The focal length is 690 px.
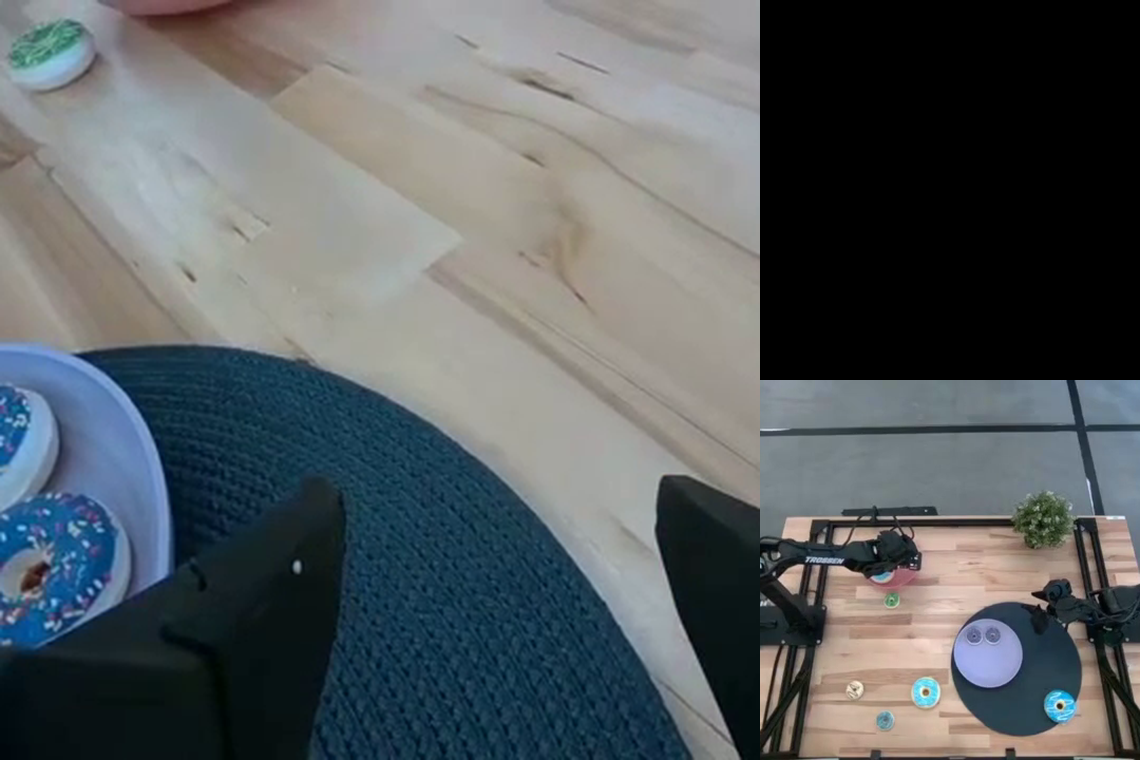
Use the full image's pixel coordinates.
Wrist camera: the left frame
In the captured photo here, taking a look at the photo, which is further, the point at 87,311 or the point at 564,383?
the point at 87,311

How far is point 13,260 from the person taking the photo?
1.036 ft

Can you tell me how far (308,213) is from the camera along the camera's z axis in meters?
0.28

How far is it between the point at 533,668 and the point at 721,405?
0.282 ft

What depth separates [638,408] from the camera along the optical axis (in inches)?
7.35

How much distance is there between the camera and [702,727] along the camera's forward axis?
141 mm

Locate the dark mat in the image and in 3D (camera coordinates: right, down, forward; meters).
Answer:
[395, 615], at (0.004, 0.059, 0.171)

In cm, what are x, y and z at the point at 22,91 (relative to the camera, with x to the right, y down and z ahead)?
(-20.4, -16.5, 40.9)

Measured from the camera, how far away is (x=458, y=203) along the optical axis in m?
0.25

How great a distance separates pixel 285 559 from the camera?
78 mm

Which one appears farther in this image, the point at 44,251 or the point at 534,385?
the point at 44,251

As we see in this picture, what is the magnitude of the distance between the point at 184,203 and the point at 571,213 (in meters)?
0.17

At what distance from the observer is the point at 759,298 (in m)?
0.19

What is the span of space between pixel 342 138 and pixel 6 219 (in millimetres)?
165

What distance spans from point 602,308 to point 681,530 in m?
0.12

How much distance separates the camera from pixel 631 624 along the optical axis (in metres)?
0.16

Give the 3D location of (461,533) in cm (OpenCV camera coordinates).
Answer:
(2.2, 4.0, 17.9)

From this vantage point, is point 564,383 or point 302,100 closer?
point 564,383
